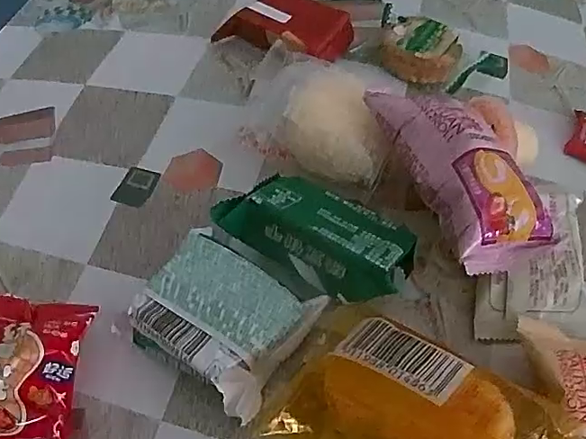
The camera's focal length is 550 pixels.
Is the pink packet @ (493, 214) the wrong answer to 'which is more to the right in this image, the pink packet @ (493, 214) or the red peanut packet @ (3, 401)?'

no

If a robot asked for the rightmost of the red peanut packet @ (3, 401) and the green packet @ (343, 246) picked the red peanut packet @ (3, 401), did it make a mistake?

yes

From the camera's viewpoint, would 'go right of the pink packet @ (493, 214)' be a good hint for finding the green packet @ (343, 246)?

no

